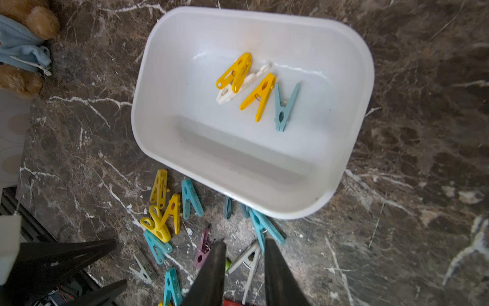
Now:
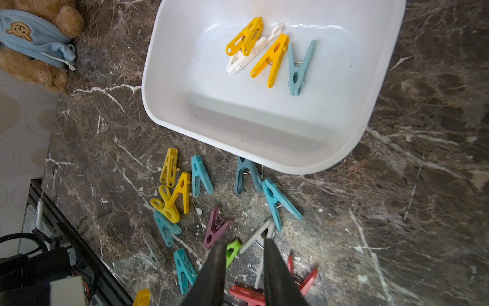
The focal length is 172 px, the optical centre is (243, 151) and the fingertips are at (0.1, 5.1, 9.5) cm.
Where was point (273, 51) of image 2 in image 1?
[261, 89]
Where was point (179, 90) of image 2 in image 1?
[169, 114]
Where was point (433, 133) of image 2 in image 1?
[394, 176]
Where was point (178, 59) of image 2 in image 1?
[168, 84]
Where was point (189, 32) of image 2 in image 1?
[179, 58]
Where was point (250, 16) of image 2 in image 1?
[239, 50]
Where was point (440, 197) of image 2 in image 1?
[397, 230]
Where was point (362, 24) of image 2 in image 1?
[340, 77]
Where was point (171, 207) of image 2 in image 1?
[161, 228]
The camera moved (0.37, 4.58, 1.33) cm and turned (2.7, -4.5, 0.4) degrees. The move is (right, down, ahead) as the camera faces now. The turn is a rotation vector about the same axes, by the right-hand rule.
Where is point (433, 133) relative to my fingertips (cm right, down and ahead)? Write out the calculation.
Match in image 1: (394, 176)
Lens distortion: small
With the camera's turn undone = (394, 176) rotated by (-2.7, 4.5, -0.4) degrees = (421, 185)
Disparity in y = 185 - 133 = 52 px
Pixels from centre = 185 - 151 = 34 px
Depth = (focal length * move down - pixels from centre * move ahead) / disparity = (172 * 4.58 - 34 * 1.33) / 52 = (787.76 - 45.22) / 52 = 742.54 / 52 = 14.3 cm
Right of the camera = (x - centre x) * depth / focal length = (433 - 243) * 14.3 / 172 = 15.8 cm
Down from the camera = (y - centre y) * depth / focal length = (133 - 151) * 14.3 / 172 = -1.5 cm
Offset = (right, down, depth) - fingertips = (15.8, -1.5, 14.3) - (0.1, 5.1, 9.5) = (15.7, -6.6, 4.8) cm
Between the fingers? no
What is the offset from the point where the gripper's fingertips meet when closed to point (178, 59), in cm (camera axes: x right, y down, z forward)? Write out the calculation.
Match in image 1: (168, 84)
Lens distortion: small
With the camera's turn undone = (168, 84) rotated by (-2.7, 4.5, -0.4) degrees = (184, 95)
Disparity in y = 95 - 59 = 36 px
Pixels from centre = 95 - 151 = -56 px
Depth = (focal length * move down - pixels from centre * move ahead) / disparity = (172 * 4.58 - (-56) * 1.33) / 36 = (787.76 - (-74.48)) / 36 = 862.24 / 36 = 24.0 cm
Right of the camera ~ -9.1 cm
Down from the camera ~ -12.1 cm
Offset = (right, down, depth) - fingertips = (-9.1, -12.1, 24.0) - (0.1, 5.1, 9.5) = (-9.2, -17.2, 14.5) cm
Between the fingers? no
